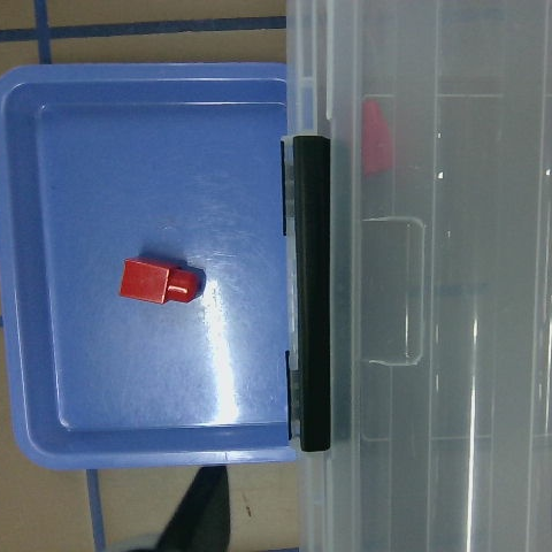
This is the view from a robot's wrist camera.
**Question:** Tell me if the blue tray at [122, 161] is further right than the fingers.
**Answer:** no

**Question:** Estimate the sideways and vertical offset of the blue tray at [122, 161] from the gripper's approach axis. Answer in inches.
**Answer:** left by 8.2, then up by 4.9

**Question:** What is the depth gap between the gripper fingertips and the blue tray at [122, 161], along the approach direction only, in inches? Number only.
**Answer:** 12.1

